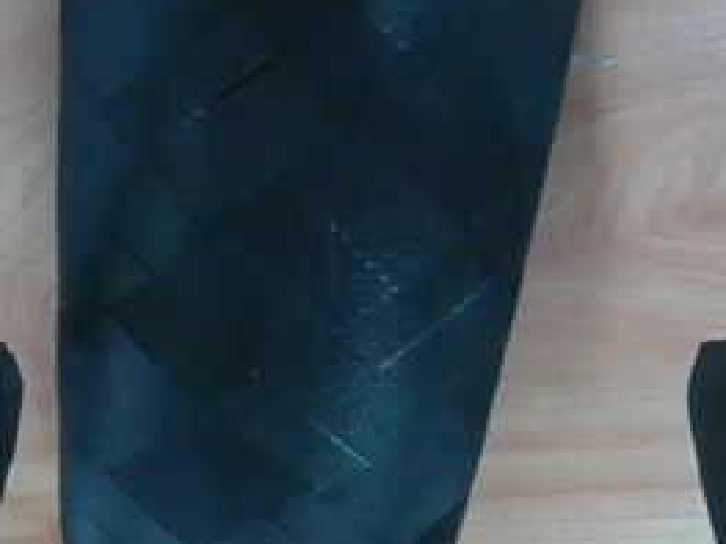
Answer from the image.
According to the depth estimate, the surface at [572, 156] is 0.176 m from the camera.
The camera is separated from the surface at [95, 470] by 0.168 m.
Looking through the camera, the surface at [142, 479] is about 0.166 m away.
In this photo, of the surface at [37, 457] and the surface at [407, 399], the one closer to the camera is the surface at [407, 399].
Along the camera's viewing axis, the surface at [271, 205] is 0.147 m out.
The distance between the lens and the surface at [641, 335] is 0.193 m.
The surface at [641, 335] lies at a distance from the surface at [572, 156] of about 0.035 m.
